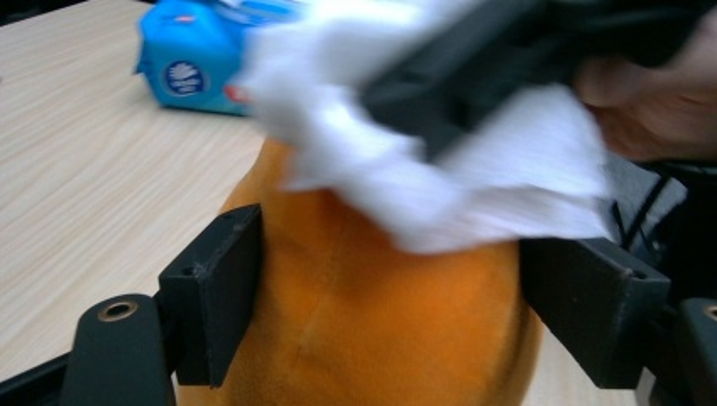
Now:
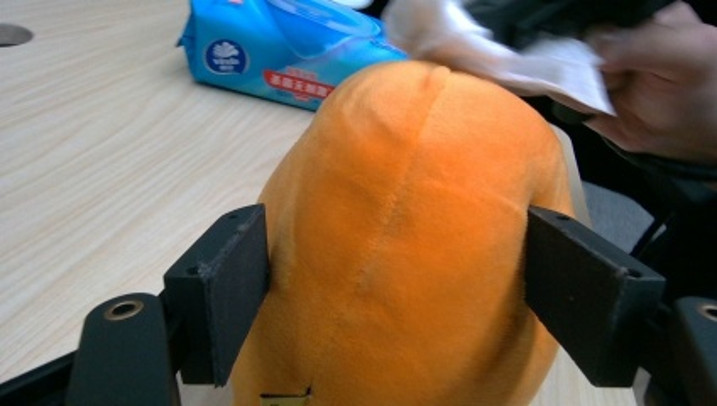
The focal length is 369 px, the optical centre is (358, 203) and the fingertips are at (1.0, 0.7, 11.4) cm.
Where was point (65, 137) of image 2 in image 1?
[27, 184]
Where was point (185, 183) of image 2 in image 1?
[148, 217]
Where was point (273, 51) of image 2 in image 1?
[229, 66]
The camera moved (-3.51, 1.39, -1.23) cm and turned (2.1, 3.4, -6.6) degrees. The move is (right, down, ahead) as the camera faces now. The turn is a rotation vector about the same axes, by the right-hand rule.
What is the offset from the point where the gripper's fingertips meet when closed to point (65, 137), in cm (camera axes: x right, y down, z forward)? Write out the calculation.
Match in image 1: (27, 184)
Lens distortion: small
With the camera's turn undone = (27, 184) rotated by (-2.1, -3.4, 6.6) degrees = (-10, 156)
Disparity in x = -10 - 65 = -75 px
Pixels from centre = -10 - 358 = -368 px
Depth = (focal length · move right - pixels from centre · move ahead) / disparity = (369 · (-3.51) - (-368) · (-1.23)) / (-75) = (-1295.19 - 452.64) / (-75) = -1747.83 / (-75) = 23.3 cm
Right of the camera ≈ -18.8 cm
Down from the camera ≈ -4.2 cm
From the fingertips = (right, down, depth) - fingertips = (-18.8, -4.2, 23.3) - (1.0, 0.7, 11.4) = (-19.8, -4.9, 11.9) cm
Would closing now pinch that exact spot? no
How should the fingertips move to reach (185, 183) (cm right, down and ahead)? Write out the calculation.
Match in image 1: (148, 217)
Lens distortion: small
With the camera's turn undone = (148, 217) rotated by (-2.1, -3.4, 6.6) degrees = (117, 205)
Disparity in x = 117 - 185 = -68 px
Pixels from centre = 117 - 358 = -241 px
Depth = (focal length · move right - pixels from centre · move ahead) / disparity = (369 · (-3.51) - (-241) · (-1.23)) / (-68) = (-1295.19 - 296.43) / (-68) = -1591.62 / (-68) = 23.4 cm
Right of the camera = (x - centre x) · depth / focal length = (185 - 358) · 23.4 / 369 = -11.0 cm
Down from the camera = (y - centre y) · depth / focal length = (183 - 203) · 23.4 / 369 = -1.3 cm
From the fingertips = (right, down, depth) - fingertips = (-11.0, -1.3, 23.4) - (1.0, 0.7, 11.4) = (-12.0, -2.0, 12.0) cm
Would closing now pinch that exact spot? no
